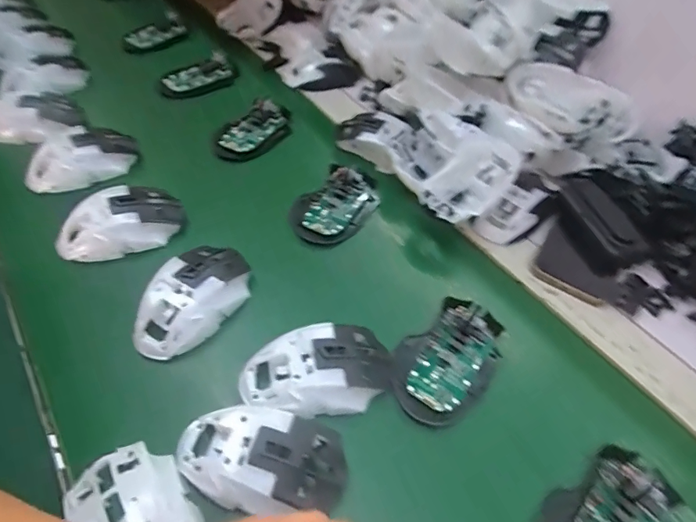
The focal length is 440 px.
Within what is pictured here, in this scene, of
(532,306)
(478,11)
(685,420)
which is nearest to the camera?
(685,420)

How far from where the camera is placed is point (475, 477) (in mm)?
384

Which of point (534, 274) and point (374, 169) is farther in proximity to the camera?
point (374, 169)

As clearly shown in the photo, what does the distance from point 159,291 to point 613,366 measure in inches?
15.48

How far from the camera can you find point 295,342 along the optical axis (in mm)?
343

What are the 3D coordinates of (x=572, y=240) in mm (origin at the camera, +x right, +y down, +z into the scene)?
(242, -22, 479)

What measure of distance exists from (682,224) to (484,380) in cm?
27.6

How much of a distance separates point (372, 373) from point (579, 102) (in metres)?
0.376

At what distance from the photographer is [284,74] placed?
62.0cm

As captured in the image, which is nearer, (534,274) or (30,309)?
(534,274)

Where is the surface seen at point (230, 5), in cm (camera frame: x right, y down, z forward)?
(-18.0, -39.0, 67.7)

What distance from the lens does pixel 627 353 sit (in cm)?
38.7

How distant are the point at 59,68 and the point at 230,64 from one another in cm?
22.3

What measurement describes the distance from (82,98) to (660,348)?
73.3 cm

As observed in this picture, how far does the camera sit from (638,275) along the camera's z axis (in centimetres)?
43.5

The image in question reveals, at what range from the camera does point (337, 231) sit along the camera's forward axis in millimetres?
456

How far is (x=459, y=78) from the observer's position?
51.3cm

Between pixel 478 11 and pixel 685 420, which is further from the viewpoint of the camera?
pixel 478 11

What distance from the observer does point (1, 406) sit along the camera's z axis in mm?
744

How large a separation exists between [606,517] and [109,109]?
824 mm

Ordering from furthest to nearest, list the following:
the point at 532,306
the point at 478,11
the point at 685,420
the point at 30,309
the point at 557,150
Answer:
the point at 30,309
the point at 478,11
the point at 557,150
the point at 532,306
the point at 685,420

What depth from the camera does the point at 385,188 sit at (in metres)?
0.539

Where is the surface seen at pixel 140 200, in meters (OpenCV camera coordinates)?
(-0.206, -0.060, 0.438)
